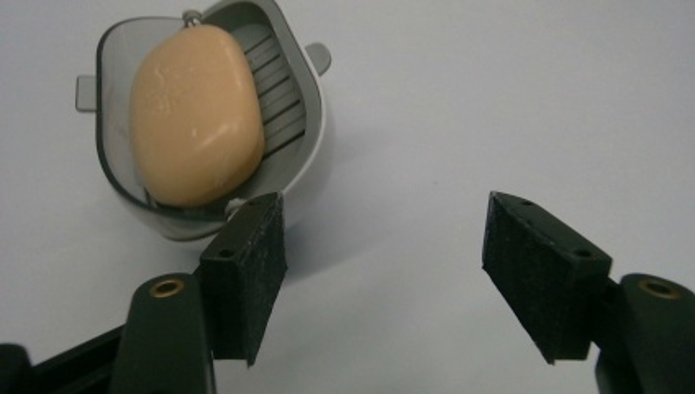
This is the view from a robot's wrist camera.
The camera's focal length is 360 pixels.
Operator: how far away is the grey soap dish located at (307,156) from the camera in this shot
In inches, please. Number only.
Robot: 5.4
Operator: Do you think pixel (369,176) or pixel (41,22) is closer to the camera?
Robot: pixel (369,176)
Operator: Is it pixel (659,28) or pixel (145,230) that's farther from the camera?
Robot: pixel (659,28)
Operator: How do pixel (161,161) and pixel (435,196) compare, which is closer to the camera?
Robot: pixel (161,161)
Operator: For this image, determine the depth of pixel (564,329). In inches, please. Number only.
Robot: 2.7
